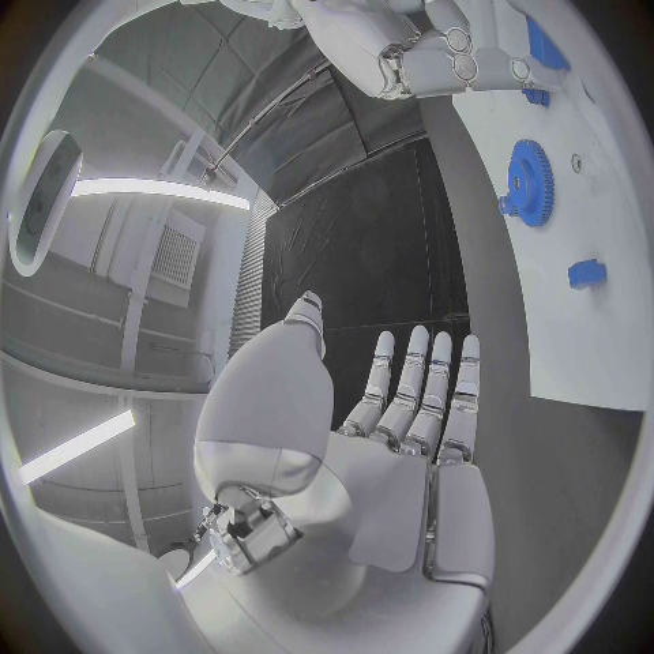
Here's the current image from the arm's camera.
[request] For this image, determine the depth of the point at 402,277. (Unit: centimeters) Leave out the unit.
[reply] 71.7
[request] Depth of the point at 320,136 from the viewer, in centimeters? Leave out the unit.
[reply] 87.9
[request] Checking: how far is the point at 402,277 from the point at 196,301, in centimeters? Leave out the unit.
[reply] 228.6
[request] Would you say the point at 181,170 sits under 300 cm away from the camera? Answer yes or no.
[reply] yes
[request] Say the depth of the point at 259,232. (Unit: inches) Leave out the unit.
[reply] 67.5
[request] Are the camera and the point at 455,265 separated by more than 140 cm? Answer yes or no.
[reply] no
